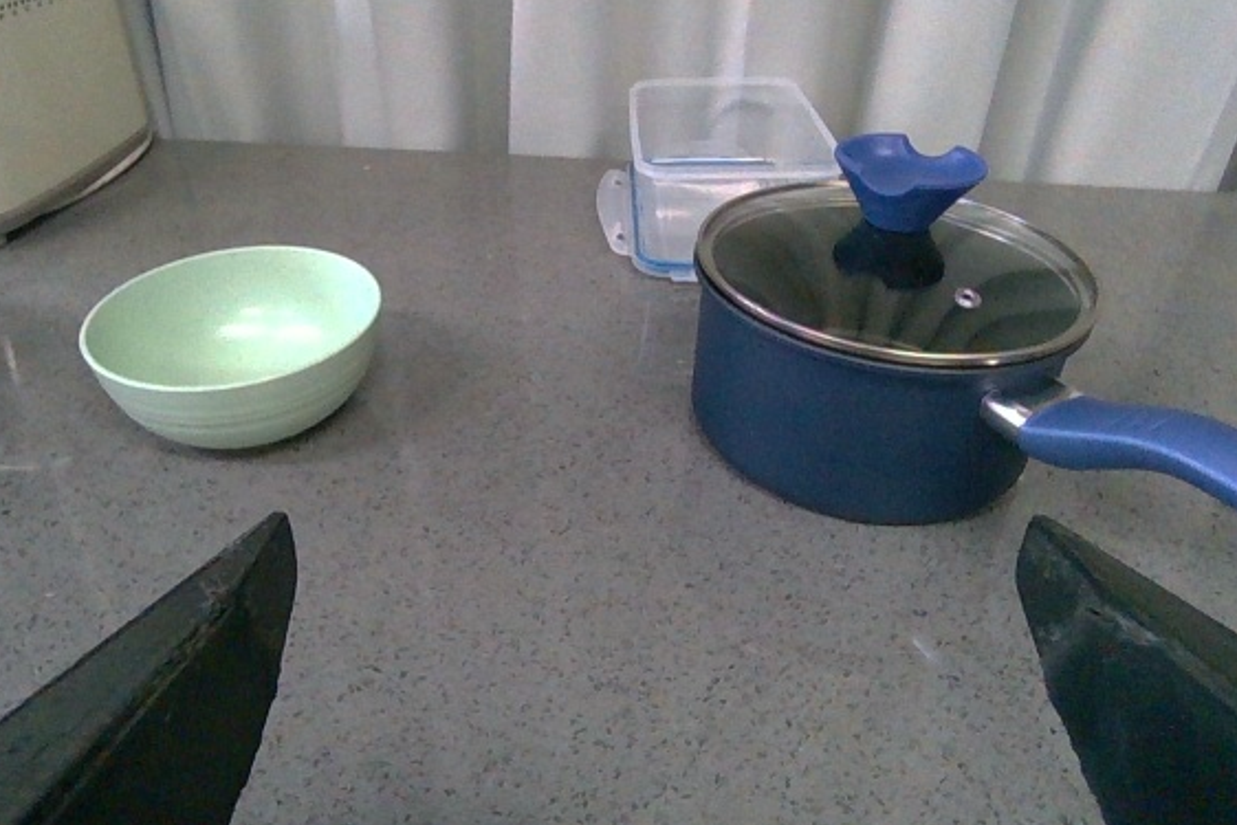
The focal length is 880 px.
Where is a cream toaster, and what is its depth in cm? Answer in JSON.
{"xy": [3, 93], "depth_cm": 57.8}
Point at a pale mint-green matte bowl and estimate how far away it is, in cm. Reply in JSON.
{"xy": [227, 346], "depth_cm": 46.4}
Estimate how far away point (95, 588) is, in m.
0.338
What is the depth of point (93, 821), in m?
0.064
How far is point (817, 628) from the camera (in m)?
0.324
